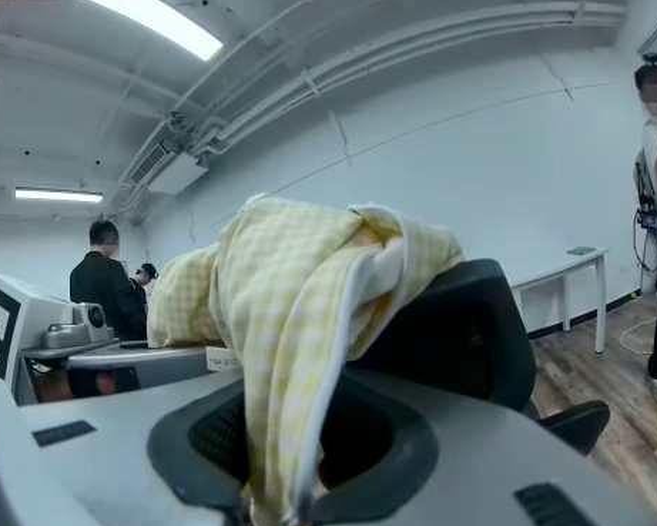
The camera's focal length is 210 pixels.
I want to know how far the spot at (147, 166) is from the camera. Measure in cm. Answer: Roughly 184.5 centimeters from the viewpoint.
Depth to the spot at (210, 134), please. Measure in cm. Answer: Its depth is about 177.8 centimeters.
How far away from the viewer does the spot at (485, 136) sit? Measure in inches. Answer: Around 58.3 inches.
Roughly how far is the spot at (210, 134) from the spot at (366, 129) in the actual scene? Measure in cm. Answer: Close to 157.5 centimeters.
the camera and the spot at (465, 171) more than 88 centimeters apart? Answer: Yep
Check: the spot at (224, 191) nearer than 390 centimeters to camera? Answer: Yep
